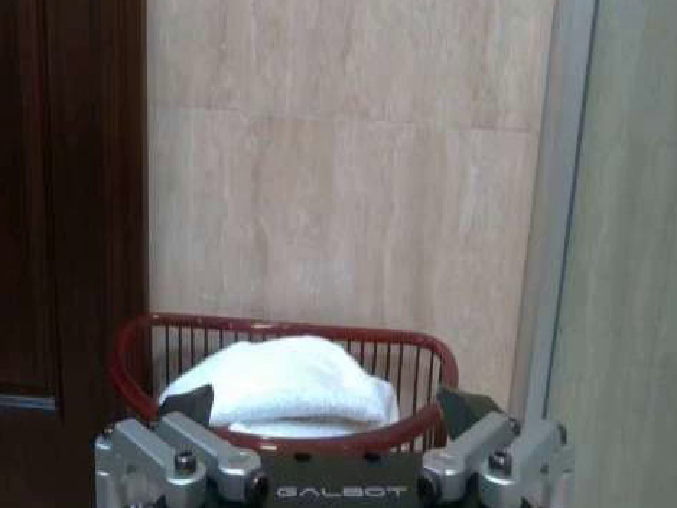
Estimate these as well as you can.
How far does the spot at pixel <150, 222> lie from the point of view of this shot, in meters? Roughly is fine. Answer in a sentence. Measured from the camera, the spot at pixel <150, 222> is 0.60 m away.
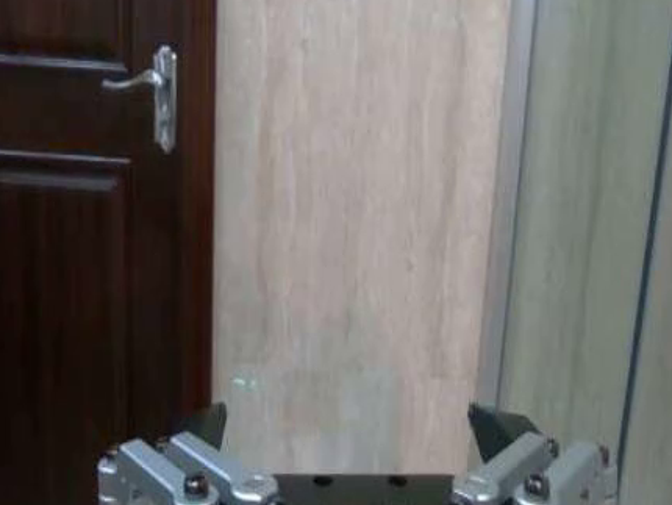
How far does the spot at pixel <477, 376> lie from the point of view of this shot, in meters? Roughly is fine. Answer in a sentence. Measured from the camera, the spot at pixel <477, 376> is 0.97 m away.
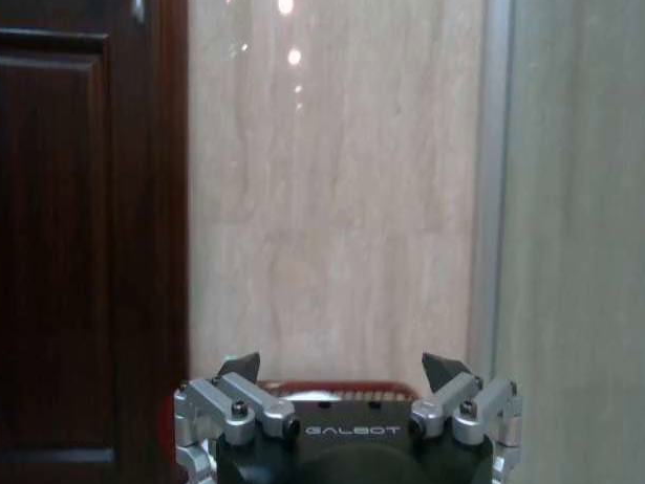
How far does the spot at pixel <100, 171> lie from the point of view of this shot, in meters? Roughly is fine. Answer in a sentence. Measured from the camera, the spot at pixel <100, 171> is 0.68 m away.
